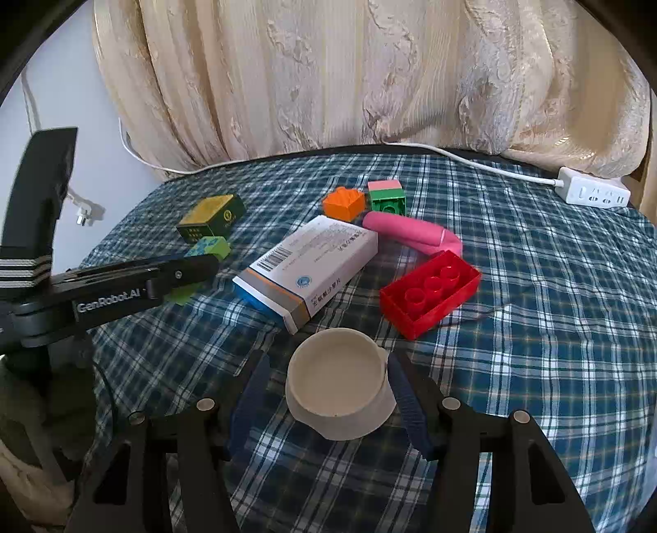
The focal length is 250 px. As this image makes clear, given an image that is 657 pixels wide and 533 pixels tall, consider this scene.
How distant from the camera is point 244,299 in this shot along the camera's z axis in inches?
7.33

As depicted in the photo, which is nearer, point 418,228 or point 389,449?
point 389,449

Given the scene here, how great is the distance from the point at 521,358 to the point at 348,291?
0.13m

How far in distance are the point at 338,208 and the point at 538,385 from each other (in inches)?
8.89

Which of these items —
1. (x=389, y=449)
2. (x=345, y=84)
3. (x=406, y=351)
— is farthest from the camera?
(x=345, y=84)

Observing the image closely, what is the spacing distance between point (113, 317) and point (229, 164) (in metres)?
0.54

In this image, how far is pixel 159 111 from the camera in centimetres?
36.6

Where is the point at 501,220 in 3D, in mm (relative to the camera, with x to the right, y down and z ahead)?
(175, -70, 210)

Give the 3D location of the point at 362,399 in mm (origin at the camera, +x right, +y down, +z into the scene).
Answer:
(14, 48, 101)

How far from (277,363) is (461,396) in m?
0.11

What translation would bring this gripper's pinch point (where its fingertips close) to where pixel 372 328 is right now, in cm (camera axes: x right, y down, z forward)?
(2.6, -1.1, 3.0)

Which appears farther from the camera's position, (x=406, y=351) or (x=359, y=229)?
(x=359, y=229)

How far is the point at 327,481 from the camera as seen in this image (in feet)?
0.33

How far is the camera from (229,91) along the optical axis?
35.5 cm

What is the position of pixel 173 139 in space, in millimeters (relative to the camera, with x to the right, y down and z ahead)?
(-375, -356, 438)

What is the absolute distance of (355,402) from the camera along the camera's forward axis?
10.1 cm

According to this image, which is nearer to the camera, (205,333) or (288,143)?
(205,333)

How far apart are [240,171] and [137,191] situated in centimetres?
37.5

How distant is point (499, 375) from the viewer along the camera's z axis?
11.8 centimetres

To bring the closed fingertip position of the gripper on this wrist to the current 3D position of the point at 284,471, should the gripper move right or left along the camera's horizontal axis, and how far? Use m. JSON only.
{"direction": "left", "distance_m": 0.025}

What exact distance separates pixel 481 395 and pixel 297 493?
0.368 ft

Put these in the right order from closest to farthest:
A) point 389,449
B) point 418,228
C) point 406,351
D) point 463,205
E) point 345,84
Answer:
point 389,449
point 406,351
point 418,228
point 463,205
point 345,84

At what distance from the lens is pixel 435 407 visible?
7.4cm

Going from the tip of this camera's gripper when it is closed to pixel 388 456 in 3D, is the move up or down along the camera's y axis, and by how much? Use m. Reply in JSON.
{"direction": "down", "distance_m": 0.048}

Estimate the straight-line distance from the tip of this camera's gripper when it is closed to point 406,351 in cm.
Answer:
4.7

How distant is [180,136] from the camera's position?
1.455ft

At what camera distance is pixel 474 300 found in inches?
6.16
